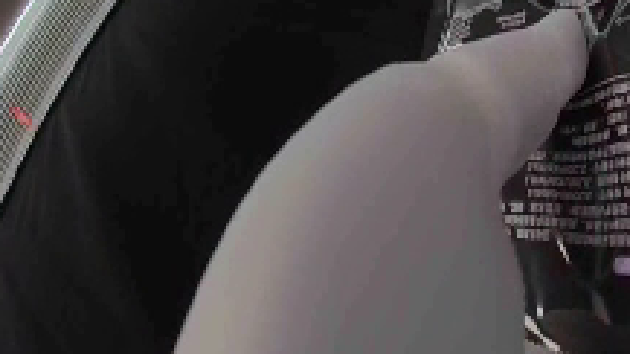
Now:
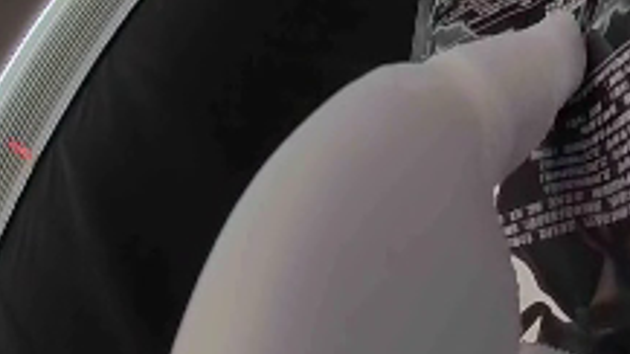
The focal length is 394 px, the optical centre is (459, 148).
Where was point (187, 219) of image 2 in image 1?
[187, 190]
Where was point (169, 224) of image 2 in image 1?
[169, 195]
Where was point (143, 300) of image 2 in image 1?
[142, 270]
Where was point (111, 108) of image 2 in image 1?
[113, 76]
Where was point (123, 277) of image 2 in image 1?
[122, 246]
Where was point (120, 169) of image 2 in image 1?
[121, 138]
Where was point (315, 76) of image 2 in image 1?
[318, 51]
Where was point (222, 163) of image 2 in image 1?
[222, 135]
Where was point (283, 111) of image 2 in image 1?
[285, 85]
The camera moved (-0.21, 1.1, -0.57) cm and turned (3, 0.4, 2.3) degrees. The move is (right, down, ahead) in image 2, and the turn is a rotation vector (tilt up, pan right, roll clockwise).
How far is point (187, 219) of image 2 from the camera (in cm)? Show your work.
In image 1: (187, 190)
Lens distortion: too large to triangulate
Estimated depth ≈ 68.8 cm
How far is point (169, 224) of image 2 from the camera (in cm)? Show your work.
In image 1: (169, 195)
Lens distortion: too large to triangulate
Estimated depth ≈ 68.4 cm
